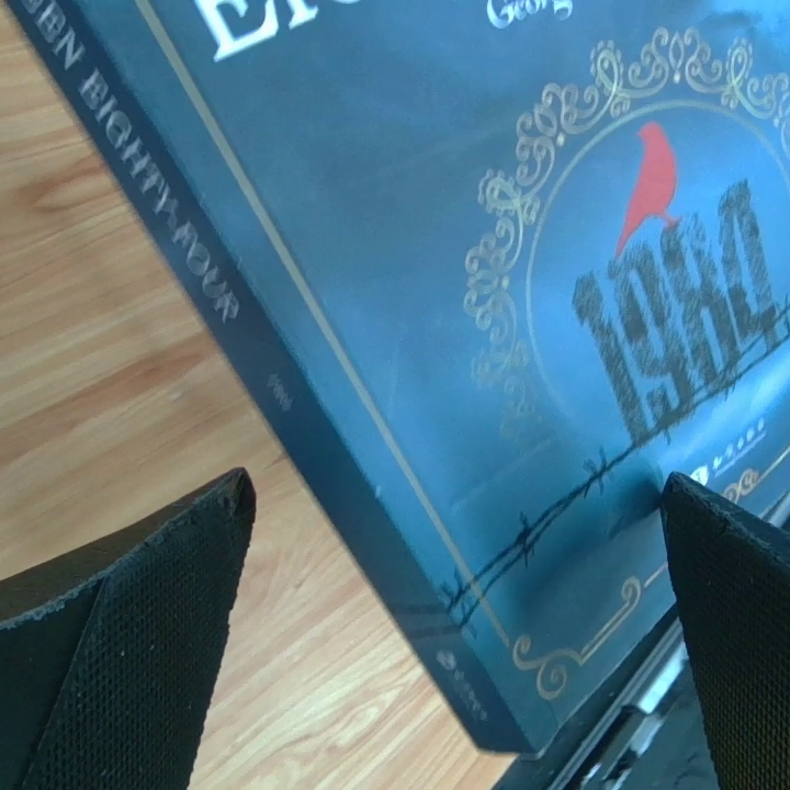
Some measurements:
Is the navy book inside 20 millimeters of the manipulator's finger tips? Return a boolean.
False
